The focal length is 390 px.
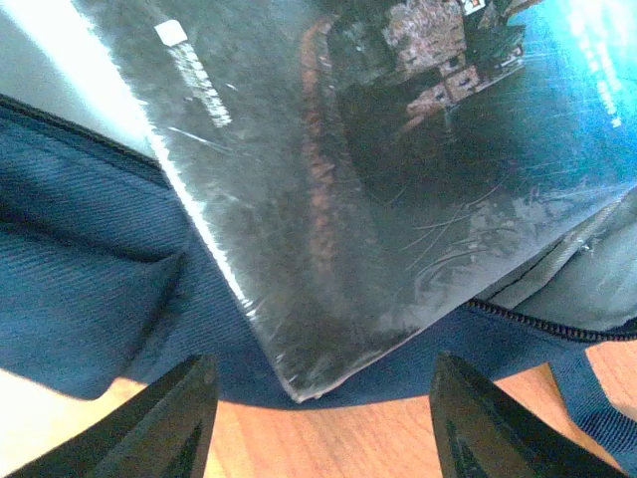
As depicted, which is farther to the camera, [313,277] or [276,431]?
[276,431]

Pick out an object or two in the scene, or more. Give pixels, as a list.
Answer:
- glossy dark book (378, 178)

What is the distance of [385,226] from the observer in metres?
0.093

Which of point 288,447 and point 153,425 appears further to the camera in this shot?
point 288,447

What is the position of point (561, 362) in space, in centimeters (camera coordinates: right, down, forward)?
(11.7, 6.0, 18.6)

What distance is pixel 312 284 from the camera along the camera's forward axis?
87 millimetres

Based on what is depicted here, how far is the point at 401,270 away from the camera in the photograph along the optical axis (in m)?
0.095

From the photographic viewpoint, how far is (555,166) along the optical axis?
0.344 ft

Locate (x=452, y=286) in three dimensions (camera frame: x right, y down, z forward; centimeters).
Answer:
(3.4, 1.2, 10.0)

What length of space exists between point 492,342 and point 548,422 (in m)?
0.089

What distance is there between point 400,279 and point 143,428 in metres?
0.062

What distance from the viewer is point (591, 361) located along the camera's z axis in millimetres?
192

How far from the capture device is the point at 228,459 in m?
0.137

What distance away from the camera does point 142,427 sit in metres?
0.062

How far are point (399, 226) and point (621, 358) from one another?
183 mm

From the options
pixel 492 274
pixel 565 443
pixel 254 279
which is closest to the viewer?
pixel 565 443

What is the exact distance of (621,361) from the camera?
0.649 feet

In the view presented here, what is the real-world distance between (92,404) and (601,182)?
6.67 inches
